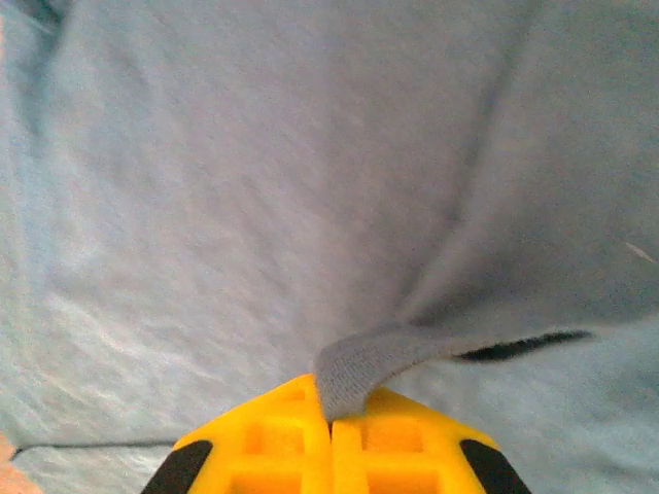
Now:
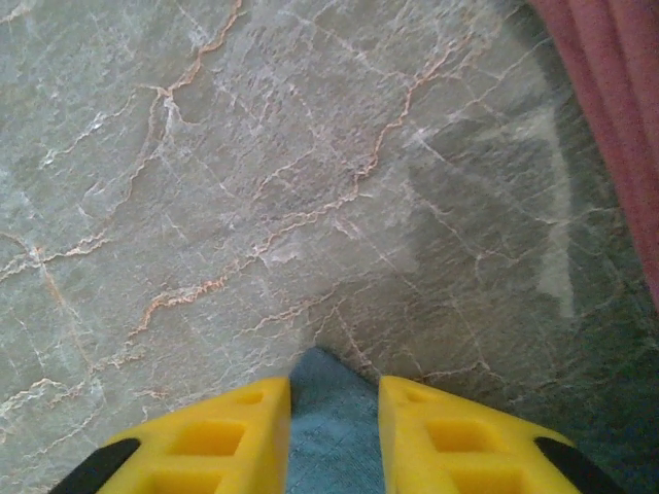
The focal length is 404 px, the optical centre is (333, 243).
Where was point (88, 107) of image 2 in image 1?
out of view
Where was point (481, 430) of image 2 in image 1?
on the gripper
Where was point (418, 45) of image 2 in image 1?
out of view
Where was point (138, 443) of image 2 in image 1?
on the gripper
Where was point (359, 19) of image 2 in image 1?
out of view
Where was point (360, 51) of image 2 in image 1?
out of view
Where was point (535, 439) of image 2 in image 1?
on the gripper
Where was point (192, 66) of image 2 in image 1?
out of view
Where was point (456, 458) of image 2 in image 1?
on the gripper
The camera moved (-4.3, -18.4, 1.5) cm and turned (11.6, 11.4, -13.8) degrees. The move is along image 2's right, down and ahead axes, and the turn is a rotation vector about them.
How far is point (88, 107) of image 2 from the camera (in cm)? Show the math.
Same point in image 1: out of view, so can't triangulate
Depth by eye ≈ 11.2 cm
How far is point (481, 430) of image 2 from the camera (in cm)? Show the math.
Same point in image 1: it moves with the camera, so can't triangulate
Depth by eye ≈ 7.0 cm
